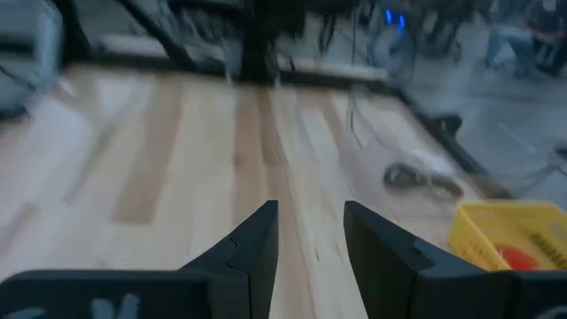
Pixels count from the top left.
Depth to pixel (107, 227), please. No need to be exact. 30 cm.
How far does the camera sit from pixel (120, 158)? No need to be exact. 38 cm.
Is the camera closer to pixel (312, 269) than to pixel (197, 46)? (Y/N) Y.
